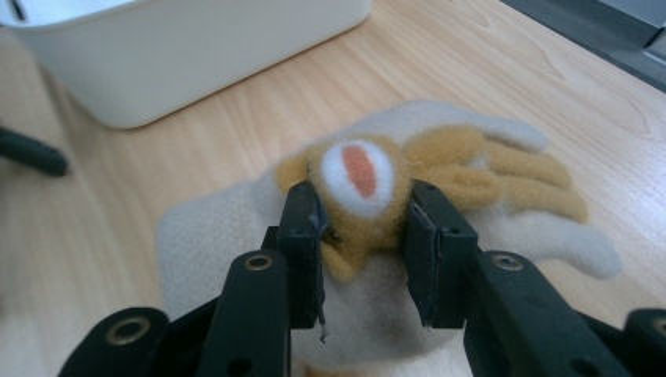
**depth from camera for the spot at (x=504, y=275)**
6.6 cm from the camera.

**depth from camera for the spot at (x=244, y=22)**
24.6 cm from the camera.

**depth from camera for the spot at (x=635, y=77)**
28.0 cm from the camera.

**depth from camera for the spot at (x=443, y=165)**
12.2 cm from the camera.

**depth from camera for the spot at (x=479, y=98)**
27.1 cm from the camera.

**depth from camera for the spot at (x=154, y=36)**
21.5 cm from the camera.

